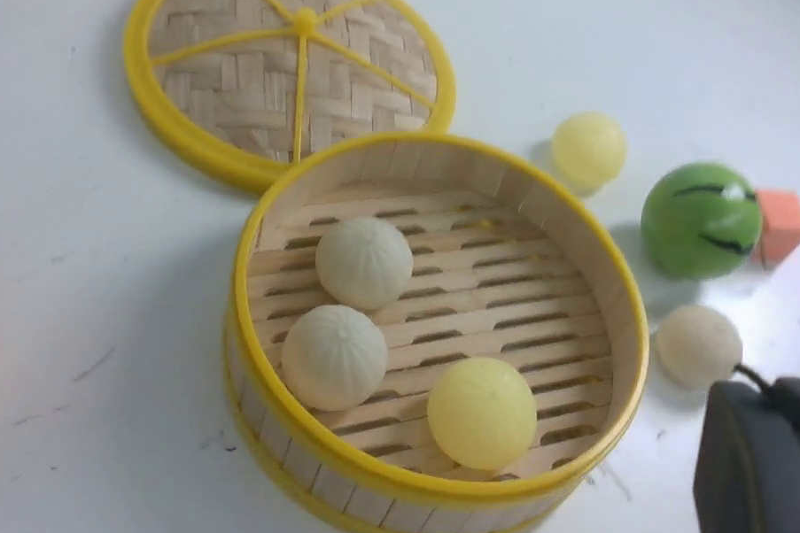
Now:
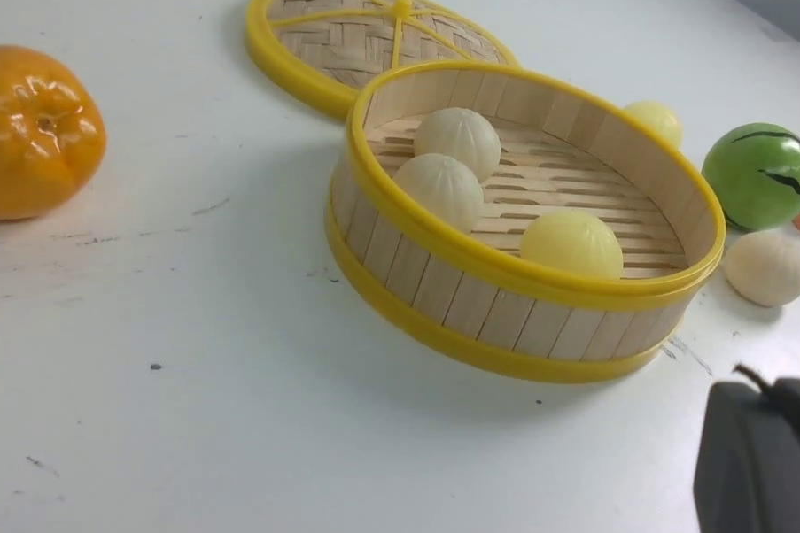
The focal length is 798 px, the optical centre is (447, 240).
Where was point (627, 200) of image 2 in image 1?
[556, 283]
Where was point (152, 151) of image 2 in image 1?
[22, 289]
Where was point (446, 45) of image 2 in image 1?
[361, 65]
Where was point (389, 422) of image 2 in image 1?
out of view
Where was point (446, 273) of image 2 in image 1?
[339, 481]
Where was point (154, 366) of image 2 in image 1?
out of view
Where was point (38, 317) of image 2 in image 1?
out of view
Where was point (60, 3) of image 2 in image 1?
out of view
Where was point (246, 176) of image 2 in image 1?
[132, 306]
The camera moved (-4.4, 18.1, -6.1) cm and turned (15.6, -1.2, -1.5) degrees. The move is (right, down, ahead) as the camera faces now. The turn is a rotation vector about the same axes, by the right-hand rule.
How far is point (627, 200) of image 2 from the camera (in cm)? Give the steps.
Same point in image 1: (556, 283)
Lens distortion: small
Without the rotation = (556, 283) rotated by (-15.6, 1.2, 1.5) degrees = (575, 514)
Shift in y = 514 - 200 = 314 px
Pixels from centre = 514 - 240 = 274 px
Depth = (focal length * move down - pixels from centre * move ahead) / shift = (798 * 18.1 - 274 * (-6.1)) / 314 = (14443.8 - (-1671.4)) / 314 = 16115.2 / 314 = 51.3 cm
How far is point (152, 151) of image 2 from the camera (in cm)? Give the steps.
Same point in image 1: (22, 289)
Lens distortion: small
Without the rotation = (22, 289) rotated by (-15.6, 1.2, 1.5) degrees = (17, 503)
Shift in y = 503 - 151 = 352 px
Pixels from centre = 503 - 240 = 263 px
Depth = (focal length * move down - pixels from centre * move ahead) / shift = (798 * 18.1 - 263 * (-6.1)) / 352 = (14443.8 - (-1604.3)) / 352 = 16048.1 / 352 = 45.6 cm
